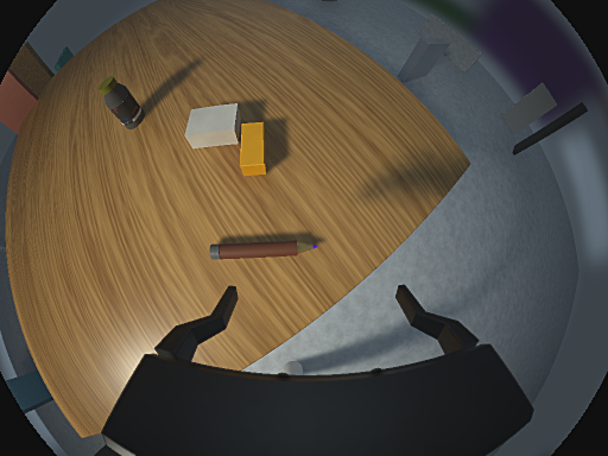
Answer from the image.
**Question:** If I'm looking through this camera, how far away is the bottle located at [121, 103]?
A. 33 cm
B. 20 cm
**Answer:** B

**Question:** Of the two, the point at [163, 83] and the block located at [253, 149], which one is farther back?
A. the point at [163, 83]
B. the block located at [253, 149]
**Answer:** A

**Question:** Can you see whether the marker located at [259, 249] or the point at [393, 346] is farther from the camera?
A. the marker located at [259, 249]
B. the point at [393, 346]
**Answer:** B

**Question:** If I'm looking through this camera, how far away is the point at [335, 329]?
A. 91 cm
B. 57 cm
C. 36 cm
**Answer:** A

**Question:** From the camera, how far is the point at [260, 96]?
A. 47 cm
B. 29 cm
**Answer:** B

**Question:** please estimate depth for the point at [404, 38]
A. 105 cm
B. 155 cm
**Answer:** B

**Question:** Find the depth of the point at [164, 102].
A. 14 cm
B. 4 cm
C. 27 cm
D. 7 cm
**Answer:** C

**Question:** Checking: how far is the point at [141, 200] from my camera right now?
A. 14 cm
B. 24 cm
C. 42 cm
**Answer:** B

